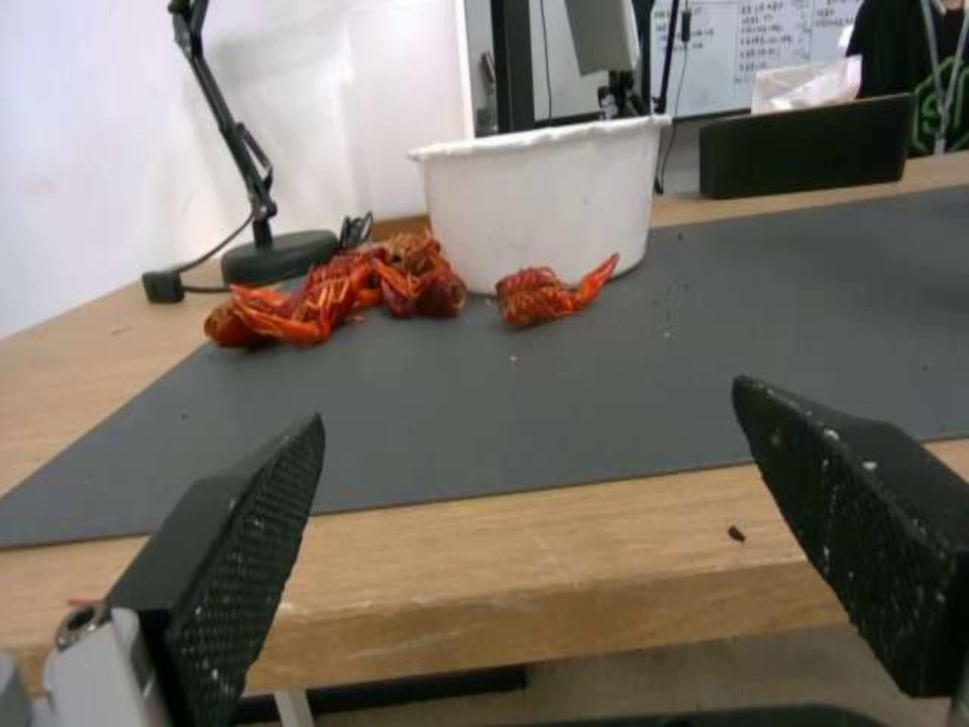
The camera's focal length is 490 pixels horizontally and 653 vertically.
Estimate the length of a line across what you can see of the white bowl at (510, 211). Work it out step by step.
True size ≈ 17.9 cm
Edge pixels: (432, 222), (652, 192)
Size in the image = √((652 - 432)² + (222 - 192)²) = 222 px
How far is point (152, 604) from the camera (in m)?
0.066
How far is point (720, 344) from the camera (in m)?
0.268
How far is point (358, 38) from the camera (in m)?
0.652
